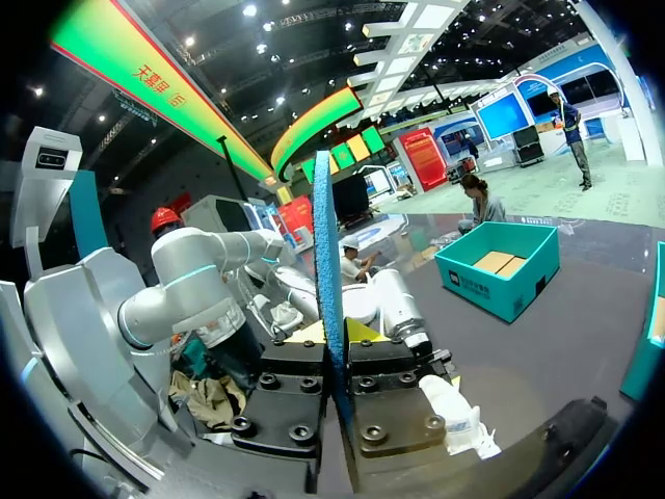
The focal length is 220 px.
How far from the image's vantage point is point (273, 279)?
66.3cm

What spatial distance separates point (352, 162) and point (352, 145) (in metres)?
0.710

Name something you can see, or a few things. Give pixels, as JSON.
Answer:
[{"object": "shoe", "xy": [456, 411]}, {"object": "insole", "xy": [324, 260]}]

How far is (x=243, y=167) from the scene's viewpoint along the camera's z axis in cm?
723.6

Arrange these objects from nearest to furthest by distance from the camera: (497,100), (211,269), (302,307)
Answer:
(211,269)
(302,307)
(497,100)

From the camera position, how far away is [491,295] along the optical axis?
46.9 centimetres

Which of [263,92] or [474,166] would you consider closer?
[263,92]

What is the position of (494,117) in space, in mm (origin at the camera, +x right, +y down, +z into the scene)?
(5042, -3914, 4949)

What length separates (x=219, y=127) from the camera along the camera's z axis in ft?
17.965

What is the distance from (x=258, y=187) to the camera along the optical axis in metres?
7.956

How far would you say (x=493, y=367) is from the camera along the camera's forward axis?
33.6 cm

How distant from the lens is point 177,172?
19.557 ft

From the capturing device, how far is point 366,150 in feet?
25.777

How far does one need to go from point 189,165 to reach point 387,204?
7.339 meters

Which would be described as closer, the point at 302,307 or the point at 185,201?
the point at 302,307

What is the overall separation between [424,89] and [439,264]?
31.102 ft

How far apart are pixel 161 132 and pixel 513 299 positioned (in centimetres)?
773.8

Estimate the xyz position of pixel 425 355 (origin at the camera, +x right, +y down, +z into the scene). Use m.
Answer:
(0.188, 0.246, 0.397)
